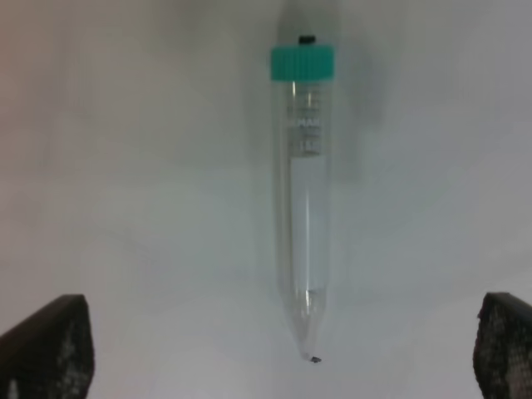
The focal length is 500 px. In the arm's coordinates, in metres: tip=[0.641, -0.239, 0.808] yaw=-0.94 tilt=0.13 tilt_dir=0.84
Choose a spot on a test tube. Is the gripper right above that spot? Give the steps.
Test tube: at (303, 208)
Spot straight below the gripper: (280, 224)
Offset right in the image ≈ 0.009 m
Offset up in the image ≈ 0.007 m
Image right, in the arm's axes = (cos(yaw), sin(yaw)) = (cos(-0.94), sin(-0.94)) = (0.590, -0.808)
Image up, in the arm's axes = (-sin(yaw), cos(yaw)) = (0.808, 0.590)
Move = offset right * image right + offset up * image up = 0.009 * (0.590, -0.808) + 0.007 * (0.808, 0.590) = (0.011, -0.003) m
New position = tip + move = (0.641, -0.239) + (0.011, -0.003) = (0.652, -0.242) m
Distance to move = sqrt(0.011^2 + (-0.003)^2) = 0.011 m
Lined up (within 0.02 m)? 0.011 < 0.02, so yes
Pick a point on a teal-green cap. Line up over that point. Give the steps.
Teal-green cap: at (302, 63)
Spot straight below the gripper: (280, 224)
Offset right in the image ≈ 0.007 m
Offset up in the image ≈ 0.062 m
Image right, in the arm's axes = (cos(yaw), sin(yaw)) = (cos(-0.94), sin(-0.94)) = (0.590, -0.808)
Image up, in the arm's axes = (-sin(yaw), cos(yaw)) = (0.808, 0.590)
Move = offset right * image right + offset up * image up = 0.007 * (0.590, -0.808) + 0.062 * (0.808, 0.590) = (0.054, 0.031) m
New position = tip + move = (0.641, -0.239) + (0.054, 0.031) = (0.695, -0.208) m
Distance to move = sqrt(0.054^2 + 0.031^2) = 0.062 m
Already lined up (within 0.02 m)? 0.062 >= 0.02, so no
